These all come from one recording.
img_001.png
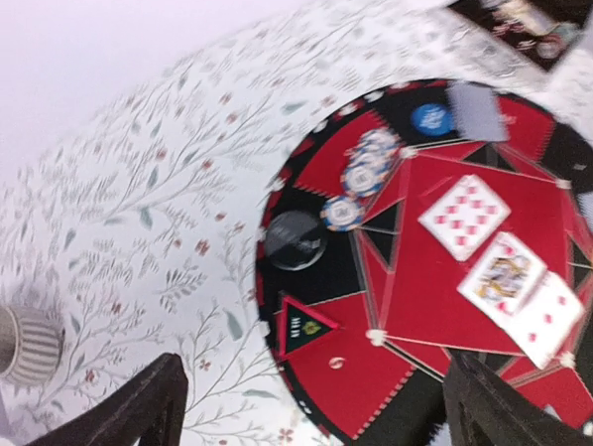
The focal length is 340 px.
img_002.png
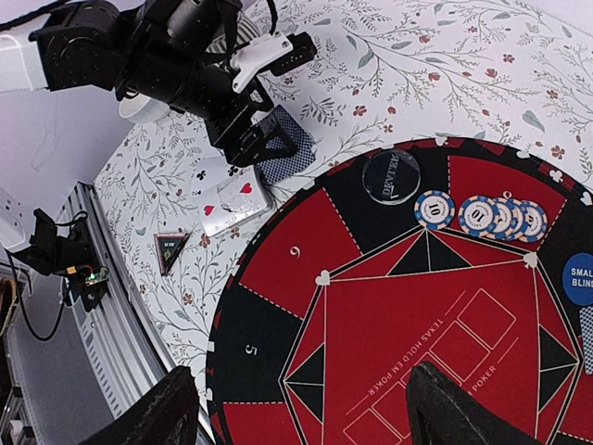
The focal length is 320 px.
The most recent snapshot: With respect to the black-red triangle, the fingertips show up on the right side of the frame.
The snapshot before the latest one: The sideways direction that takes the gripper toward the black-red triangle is right.
